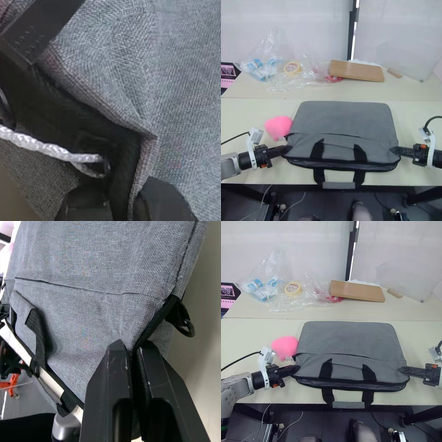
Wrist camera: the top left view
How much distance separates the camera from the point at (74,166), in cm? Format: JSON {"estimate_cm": 8.5}
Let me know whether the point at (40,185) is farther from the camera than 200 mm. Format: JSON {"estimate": false}
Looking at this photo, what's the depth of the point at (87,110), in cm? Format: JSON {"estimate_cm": 8.5}
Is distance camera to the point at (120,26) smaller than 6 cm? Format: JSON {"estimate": false}
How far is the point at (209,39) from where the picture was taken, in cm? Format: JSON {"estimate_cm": 14.7}
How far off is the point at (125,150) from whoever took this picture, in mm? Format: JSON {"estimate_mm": 81}
